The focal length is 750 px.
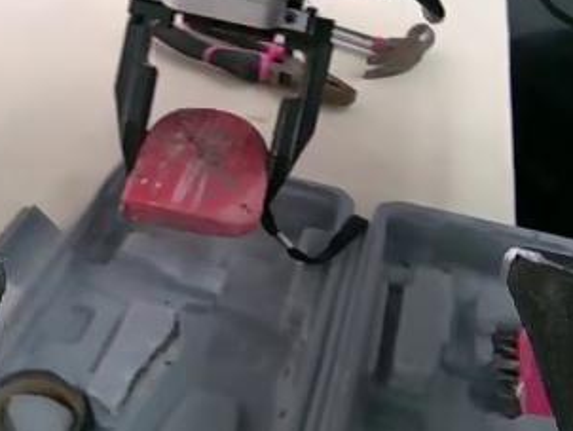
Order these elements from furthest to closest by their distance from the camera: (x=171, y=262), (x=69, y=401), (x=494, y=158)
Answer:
(x=494, y=158) → (x=171, y=262) → (x=69, y=401)

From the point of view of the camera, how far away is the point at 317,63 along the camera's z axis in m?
0.31

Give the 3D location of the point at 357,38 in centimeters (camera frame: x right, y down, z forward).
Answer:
(4.8, -12.0, 51.7)

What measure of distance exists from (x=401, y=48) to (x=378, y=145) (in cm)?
10.0

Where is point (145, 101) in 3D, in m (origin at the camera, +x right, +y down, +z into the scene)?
(-0.060, -0.048, 0.313)

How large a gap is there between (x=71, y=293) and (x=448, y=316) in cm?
15.2

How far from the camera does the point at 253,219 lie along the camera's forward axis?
1.003ft

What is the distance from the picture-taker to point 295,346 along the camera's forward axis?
287 millimetres

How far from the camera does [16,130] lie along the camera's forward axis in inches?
15.74

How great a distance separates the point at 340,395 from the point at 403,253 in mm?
99

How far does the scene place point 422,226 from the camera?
0.35 metres

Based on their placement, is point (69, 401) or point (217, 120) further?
point (217, 120)

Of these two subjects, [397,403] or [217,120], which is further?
[217,120]

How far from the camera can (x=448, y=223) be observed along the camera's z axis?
0.35 metres

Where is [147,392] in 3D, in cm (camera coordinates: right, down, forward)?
(-5.0, 6.4, 26.8)

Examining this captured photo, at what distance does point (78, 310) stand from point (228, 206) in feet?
0.24

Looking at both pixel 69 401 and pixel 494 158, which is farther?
pixel 494 158

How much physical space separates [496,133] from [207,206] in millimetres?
221

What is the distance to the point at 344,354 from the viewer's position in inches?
10.92

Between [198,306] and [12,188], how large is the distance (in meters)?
0.12

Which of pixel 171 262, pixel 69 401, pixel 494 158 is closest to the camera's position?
pixel 69 401

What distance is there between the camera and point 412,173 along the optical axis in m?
0.41

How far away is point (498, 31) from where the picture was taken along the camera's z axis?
0.57 m
